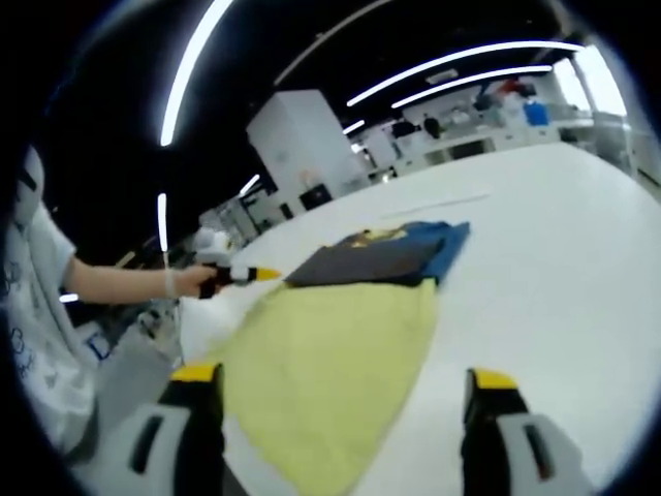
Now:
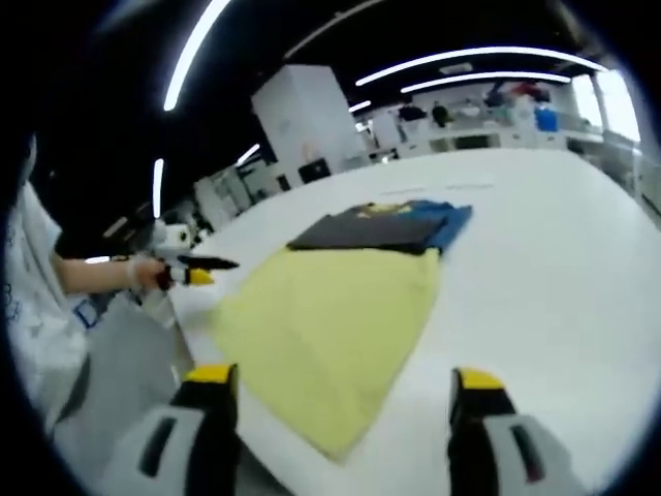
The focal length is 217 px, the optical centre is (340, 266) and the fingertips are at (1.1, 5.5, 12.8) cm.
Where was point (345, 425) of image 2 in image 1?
[338, 475]
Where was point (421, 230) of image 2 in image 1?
[417, 258]
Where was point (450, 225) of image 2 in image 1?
[447, 247]
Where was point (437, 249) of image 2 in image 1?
[433, 278]
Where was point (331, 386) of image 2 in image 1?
[321, 437]
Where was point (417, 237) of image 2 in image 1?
[413, 265]
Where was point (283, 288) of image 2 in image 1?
[279, 331]
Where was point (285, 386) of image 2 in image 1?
[278, 435]
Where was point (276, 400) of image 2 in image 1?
[269, 448]
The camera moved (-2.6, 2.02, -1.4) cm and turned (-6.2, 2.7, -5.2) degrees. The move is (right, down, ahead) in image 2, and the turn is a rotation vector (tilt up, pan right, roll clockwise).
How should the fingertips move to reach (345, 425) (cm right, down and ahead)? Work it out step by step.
Same point in image 1: (338, 475)
Lens distortion: too large to triangulate
Estimated depth ~ 12.9 cm
Right of the camera ~ 0.4 cm
Down from the camera ~ 11.8 cm
Offset = (right, down, depth) - fingertips = (0.4, 11.8, 12.9) - (1.1, 5.5, 12.8) = (-0.7, 6.3, 0.1) cm
Would closing now pinch that exact spot? no
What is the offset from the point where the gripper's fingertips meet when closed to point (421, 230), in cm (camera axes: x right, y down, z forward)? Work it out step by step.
Same point in image 1: (417, 258)
Lens distortion: too large to triangulate
Estimated depth ~ 30.2 cm
Right of the camera ~ 12.1 cm
Down from the camera ~ -5.3 cm
Offset = (right, down, depth) - fingertips = (12.1, -5.3, 30.2) - (1.1, 5.5, 12.8) = (11.0, -10.8, 17.4) cm
Would closing now pinch that exact spot? no
